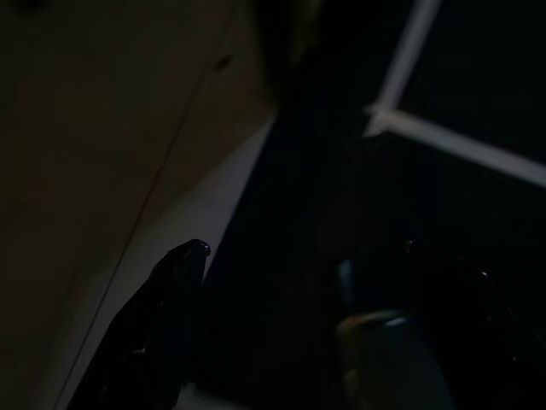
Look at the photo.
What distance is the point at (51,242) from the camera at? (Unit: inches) Around 30.7 inches.
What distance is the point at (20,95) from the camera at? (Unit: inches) Around 31.5 inches.
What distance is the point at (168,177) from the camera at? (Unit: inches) Around 29.9 inches.
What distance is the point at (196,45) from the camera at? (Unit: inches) Around 30.9 inches.
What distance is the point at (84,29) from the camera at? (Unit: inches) Around 31.7 inches.
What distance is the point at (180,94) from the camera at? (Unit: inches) Around 30.6 inches.
